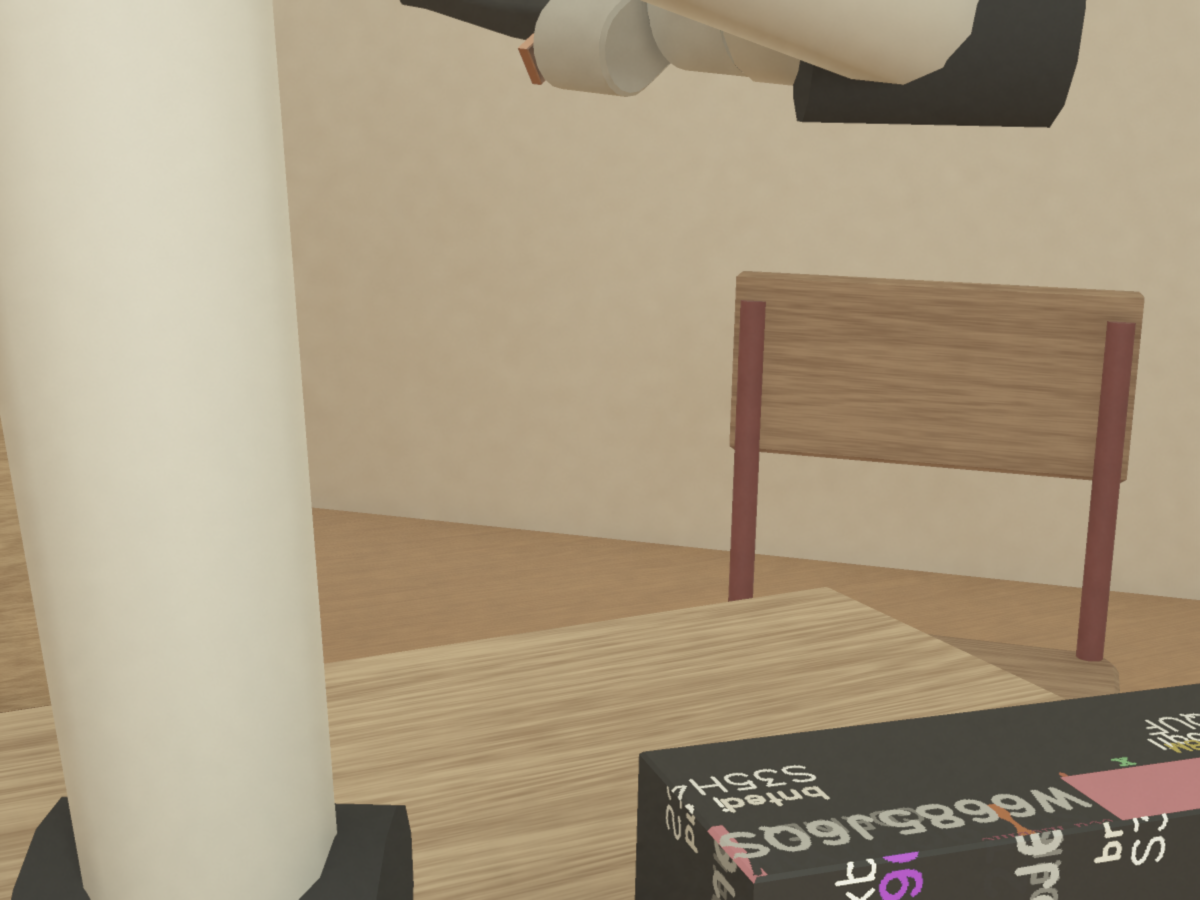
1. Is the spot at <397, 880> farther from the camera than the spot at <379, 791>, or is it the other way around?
spot at <379, 791>
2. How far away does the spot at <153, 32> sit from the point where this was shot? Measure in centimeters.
27.4
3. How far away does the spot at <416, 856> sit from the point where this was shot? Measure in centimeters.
66.9
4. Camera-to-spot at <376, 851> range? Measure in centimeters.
38.8
